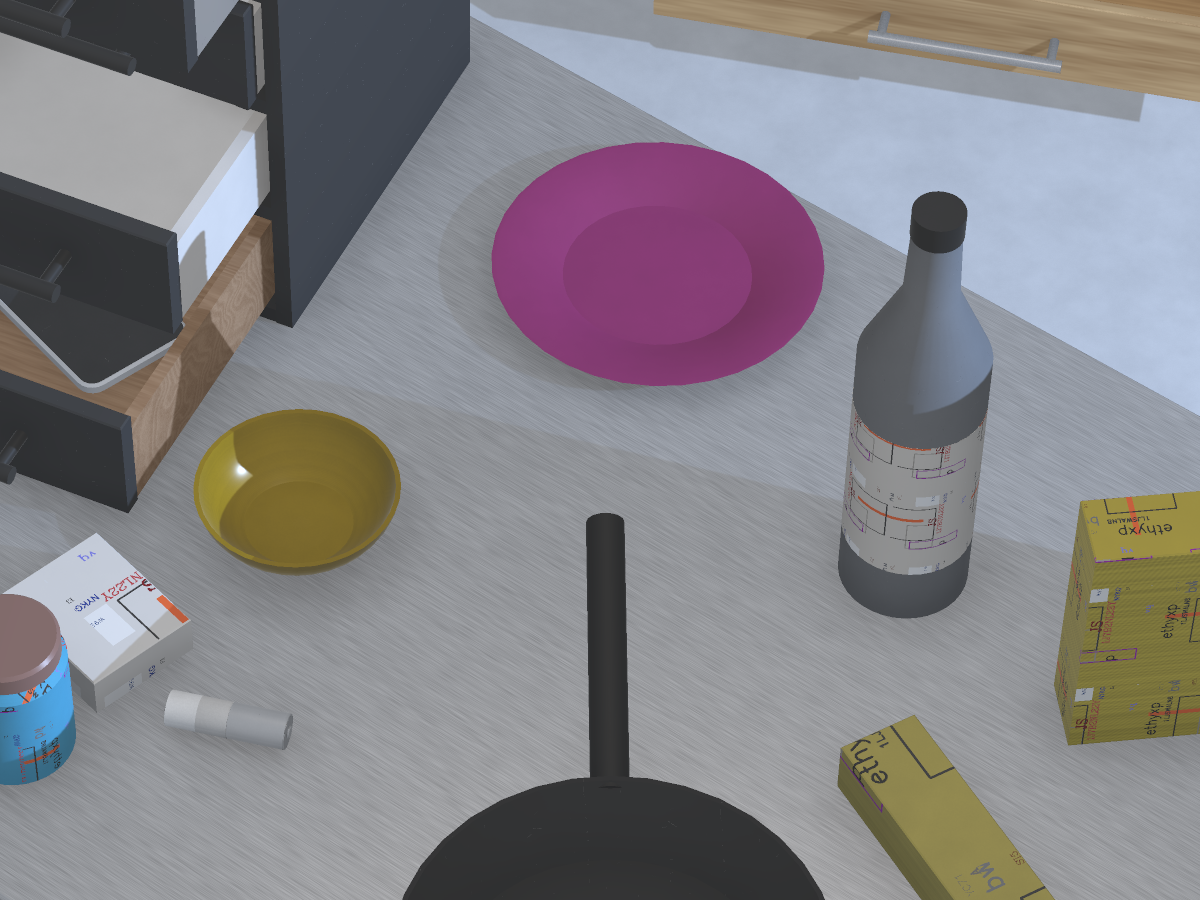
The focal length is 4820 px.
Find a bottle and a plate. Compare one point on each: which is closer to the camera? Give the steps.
Bottle: at (917, 429), depth ≈ 266.2 cm
Plate: at (657, 264), depth ≈ 296.1 cm
Compare the depths: 266.2 < 296.1
Closer to the camera: bottle
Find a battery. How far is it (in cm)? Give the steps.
Pixel: (228, 719)
Edges: (165, 706), (291, 732)
Apparent span = √((291 - 165)² + (732 - 706)²) = 129 px
Physical span ≈ 7.3 cm
Distance = focal length × physical span / apparent span = 4820 × 7.3 / 129 = 272.8 cm
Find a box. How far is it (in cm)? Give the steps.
Pixel: (108, 620)
Edges: (59, 556), (148, 678)
Apparent span = √((148 - 59)² + (678 - 556)²) = 151 px
Physical span ≈ 9.1 cm
Distance = focal length × physical span / apparent span = 4820 × 9.1 / 151 = 290.5 cm
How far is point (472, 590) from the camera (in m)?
2.795
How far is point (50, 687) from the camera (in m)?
2.645
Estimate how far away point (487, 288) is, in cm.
295.1
